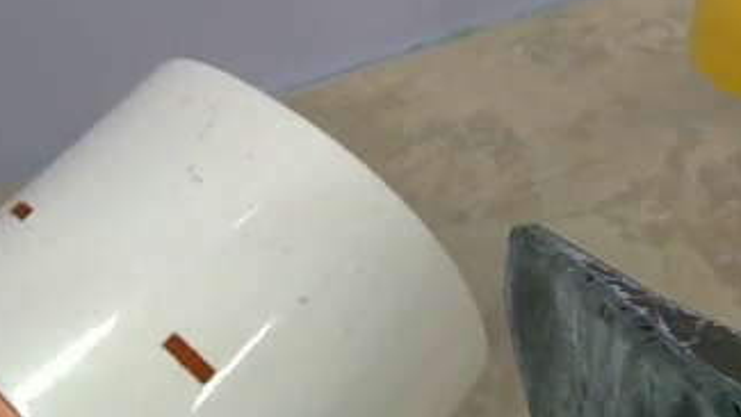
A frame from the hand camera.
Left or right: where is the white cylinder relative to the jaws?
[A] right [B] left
[B]
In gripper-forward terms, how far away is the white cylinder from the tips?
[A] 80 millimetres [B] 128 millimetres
[A]
